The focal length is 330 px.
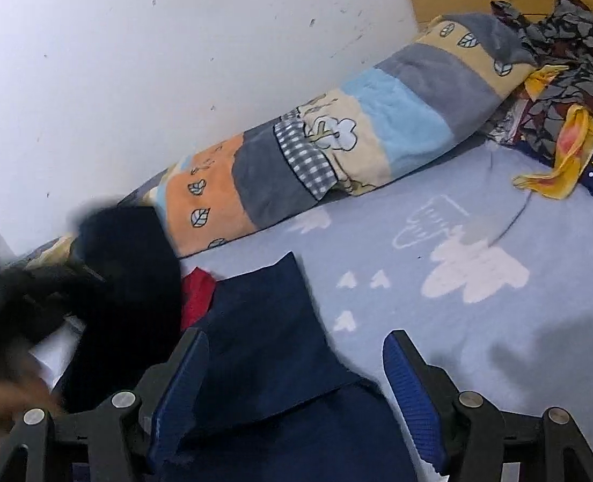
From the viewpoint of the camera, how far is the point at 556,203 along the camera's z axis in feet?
1.166

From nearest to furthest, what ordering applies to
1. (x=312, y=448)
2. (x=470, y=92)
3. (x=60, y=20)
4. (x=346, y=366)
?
1. (x=312, y=448)
2. (x=346, y=366)
3. (x=470, y=92)
4. (x=60, y=20)

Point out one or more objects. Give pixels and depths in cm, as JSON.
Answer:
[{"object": "navy shirt", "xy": [285, 444], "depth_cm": 25.5}, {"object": "pale blue bed sheet", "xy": [526, 336], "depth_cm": 24.3}]

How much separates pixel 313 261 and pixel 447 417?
414mm

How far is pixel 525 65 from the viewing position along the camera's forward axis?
0.421m

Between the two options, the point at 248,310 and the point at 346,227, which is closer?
the point at 248,310

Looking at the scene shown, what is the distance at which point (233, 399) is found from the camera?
302 mm

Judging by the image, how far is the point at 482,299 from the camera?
30.2cm

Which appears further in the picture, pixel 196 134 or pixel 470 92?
pixel 196 134

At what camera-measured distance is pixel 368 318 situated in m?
0.350

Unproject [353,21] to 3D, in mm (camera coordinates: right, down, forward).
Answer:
(195, -742, 929)

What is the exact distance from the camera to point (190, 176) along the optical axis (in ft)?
2.197

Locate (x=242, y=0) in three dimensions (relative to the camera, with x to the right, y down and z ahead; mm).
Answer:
(-166, -766, 836)

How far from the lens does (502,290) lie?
0.299 m

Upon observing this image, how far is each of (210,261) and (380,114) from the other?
1.387ft

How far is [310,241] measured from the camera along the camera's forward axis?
1.731 ft

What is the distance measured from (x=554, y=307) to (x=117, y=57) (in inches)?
48.50

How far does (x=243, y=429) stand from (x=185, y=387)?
238mm
